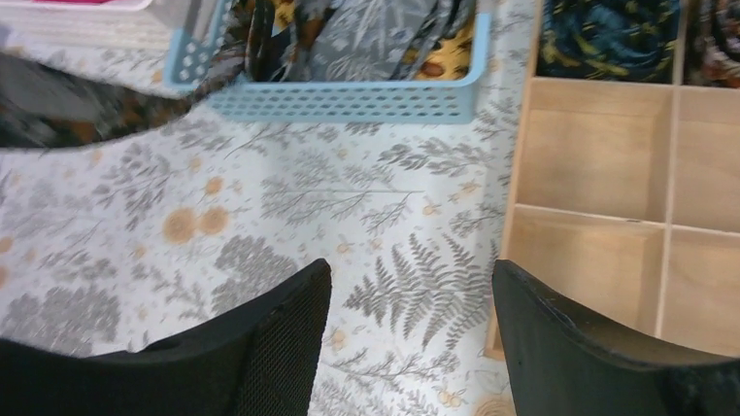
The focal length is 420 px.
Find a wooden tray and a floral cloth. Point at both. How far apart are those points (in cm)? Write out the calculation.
Wooden tray: pixel (663, 218), depth ≈ 30.0 cm
Floral cloth: pixel (612, 17), depth ≈ 35.1 cm
Gap in the image plane ≈ 16.9 cm
Depth gap = 35.1 − 30.0 = 5.1 cm
Distance = √(gap in the image plane² + depth gap²) = √(16.9² + 5.1²) = 17.7 cm
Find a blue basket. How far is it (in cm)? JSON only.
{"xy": [340, 101], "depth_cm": 37.6}
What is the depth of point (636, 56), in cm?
32.3
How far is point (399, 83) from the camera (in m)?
0.328
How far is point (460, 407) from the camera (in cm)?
34.0
